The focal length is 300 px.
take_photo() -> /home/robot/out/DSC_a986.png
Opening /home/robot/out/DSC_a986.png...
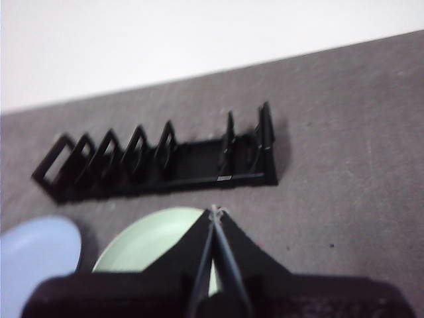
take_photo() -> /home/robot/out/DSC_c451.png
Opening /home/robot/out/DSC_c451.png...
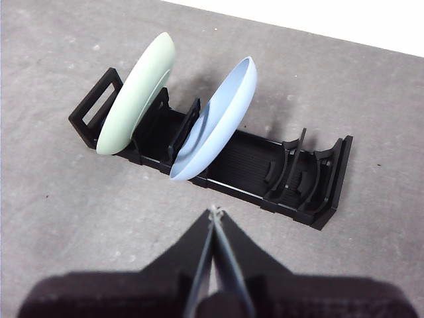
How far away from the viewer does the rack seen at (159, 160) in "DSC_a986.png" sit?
~48.2 centimeters.
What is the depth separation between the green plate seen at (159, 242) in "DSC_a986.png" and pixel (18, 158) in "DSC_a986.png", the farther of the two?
~26.9 centimeters.
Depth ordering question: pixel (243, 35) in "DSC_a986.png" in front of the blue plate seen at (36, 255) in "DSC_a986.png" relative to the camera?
No.
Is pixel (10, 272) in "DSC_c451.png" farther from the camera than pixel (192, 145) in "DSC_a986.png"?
No.
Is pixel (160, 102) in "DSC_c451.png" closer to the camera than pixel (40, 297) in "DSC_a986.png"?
No.
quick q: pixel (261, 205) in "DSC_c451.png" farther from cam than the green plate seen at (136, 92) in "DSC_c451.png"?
Yes.
